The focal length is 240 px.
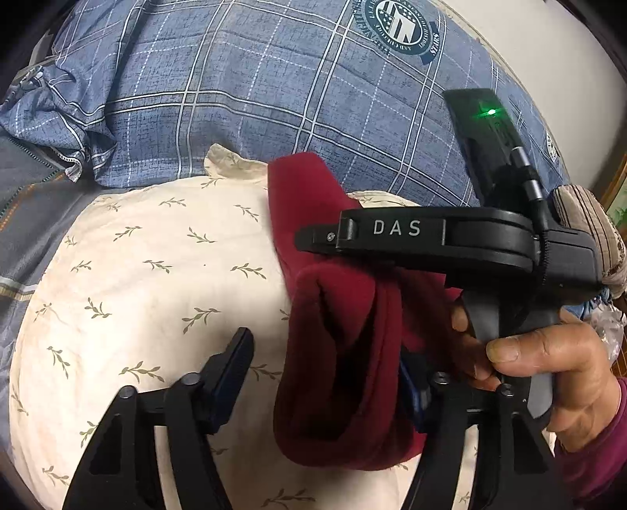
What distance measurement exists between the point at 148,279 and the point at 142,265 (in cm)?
1.5

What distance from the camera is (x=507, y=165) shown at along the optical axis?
69mm

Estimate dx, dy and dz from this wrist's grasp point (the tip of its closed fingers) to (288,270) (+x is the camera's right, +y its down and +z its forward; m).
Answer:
(-0.020, -0.033, 0.043)

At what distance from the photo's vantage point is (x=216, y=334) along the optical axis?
131mm

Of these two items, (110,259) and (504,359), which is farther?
(110,259)

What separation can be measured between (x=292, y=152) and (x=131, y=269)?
0.701ft

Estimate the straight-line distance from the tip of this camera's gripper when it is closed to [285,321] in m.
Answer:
0.034

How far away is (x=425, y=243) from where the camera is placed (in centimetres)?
6.9

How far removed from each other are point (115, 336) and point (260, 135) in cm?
24.3

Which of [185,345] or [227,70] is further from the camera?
[227,70]

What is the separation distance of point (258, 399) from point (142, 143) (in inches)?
11.62

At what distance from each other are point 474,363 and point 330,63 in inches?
12.93

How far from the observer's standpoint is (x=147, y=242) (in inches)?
5.99

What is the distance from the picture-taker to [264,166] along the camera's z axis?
0.261 metres

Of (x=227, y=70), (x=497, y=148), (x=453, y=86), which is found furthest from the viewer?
(x=453, y=86)

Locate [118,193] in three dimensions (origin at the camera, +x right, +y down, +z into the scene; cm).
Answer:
(-23.5, -8.8, 20.4)

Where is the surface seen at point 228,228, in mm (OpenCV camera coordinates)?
(-75, -33, 194)

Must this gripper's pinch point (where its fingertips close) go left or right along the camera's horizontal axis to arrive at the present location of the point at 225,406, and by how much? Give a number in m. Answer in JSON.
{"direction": "left", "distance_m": 0.033}

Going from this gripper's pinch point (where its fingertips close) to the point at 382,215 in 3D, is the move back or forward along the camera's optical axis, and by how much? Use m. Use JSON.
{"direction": "back", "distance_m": 0.048}

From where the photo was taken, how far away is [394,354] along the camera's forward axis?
0.084 m

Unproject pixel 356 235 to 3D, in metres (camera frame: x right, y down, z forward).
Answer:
(0.015, -0.012, 0.091)

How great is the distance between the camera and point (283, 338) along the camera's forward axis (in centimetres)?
14.8

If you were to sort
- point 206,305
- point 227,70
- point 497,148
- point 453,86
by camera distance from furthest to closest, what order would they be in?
point 453,86 > point 227,70 > point 206,305 > point 497,148

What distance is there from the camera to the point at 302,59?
209mm

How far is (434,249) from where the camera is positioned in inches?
2.62

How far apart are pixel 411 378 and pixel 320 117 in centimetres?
28.1

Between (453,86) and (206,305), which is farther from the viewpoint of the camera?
(453,86)
